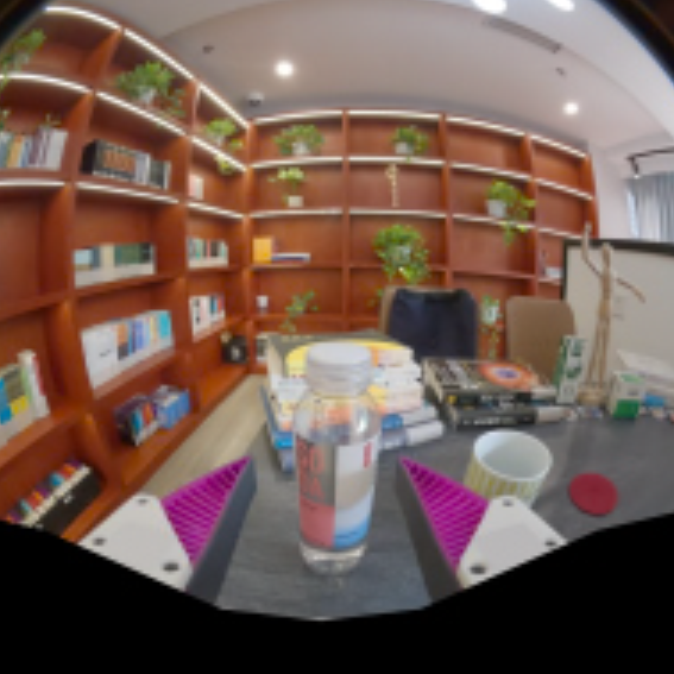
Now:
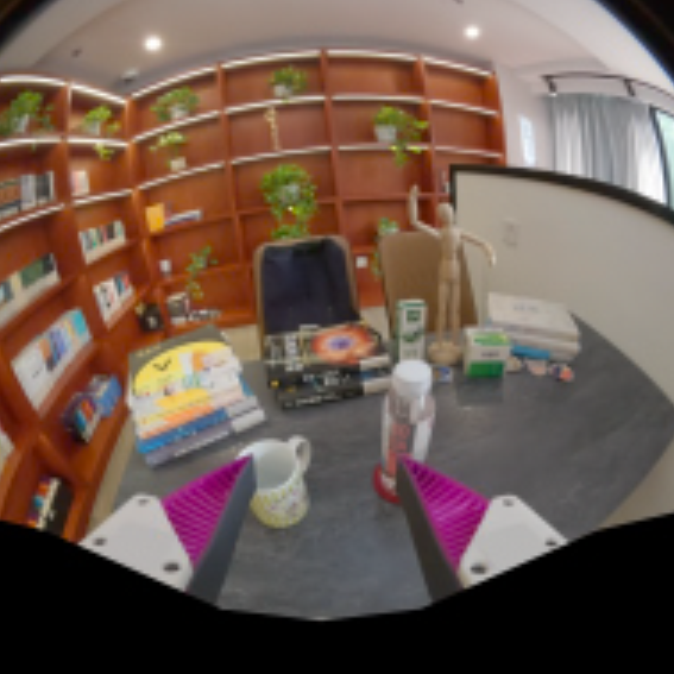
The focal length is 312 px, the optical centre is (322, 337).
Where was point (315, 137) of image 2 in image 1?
[431, 201]
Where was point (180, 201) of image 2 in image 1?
[289, 240]
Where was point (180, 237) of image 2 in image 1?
[283, 276]
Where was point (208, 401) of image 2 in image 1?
[381, 401]
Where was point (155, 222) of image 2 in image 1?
[260, 255]
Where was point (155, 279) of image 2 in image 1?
[249, 312]
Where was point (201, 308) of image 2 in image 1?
hidden
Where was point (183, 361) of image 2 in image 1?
[355, 352]
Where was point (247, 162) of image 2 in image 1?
[365, 214]
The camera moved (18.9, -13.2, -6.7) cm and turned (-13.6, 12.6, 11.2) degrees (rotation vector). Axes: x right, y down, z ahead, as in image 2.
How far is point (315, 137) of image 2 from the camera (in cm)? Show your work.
Same point in image 1: (431, 201)
Lens distortion: too large to triangulate
Depth by eye ≈ 215.2 cm
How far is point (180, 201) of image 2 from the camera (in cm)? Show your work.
Same point in image 1: (289, 240)
Lens distortion: too large to triangulate
Depth by eye ≈ 226.8 cm
